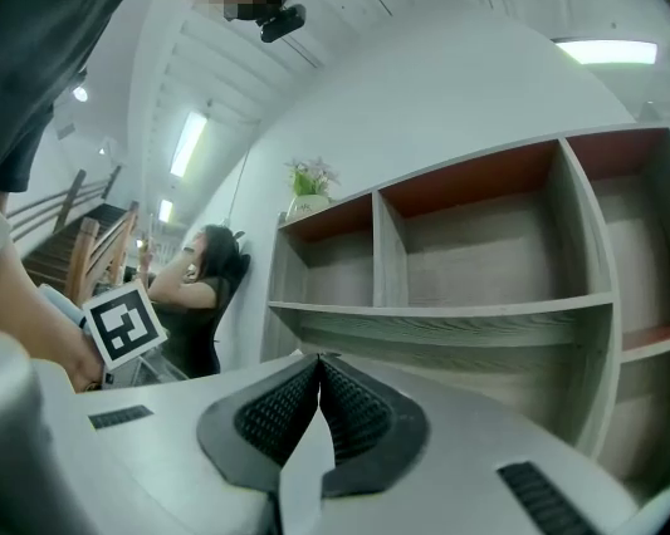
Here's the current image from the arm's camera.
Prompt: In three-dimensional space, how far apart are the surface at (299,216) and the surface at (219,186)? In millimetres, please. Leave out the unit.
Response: 2372

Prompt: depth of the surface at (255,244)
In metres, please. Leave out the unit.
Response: 0.884

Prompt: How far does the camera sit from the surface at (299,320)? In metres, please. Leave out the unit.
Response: 0.543

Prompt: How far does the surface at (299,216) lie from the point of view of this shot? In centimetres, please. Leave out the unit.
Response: 46.4

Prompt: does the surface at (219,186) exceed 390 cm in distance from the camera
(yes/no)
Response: No

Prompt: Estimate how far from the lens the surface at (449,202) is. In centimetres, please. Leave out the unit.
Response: 33.8

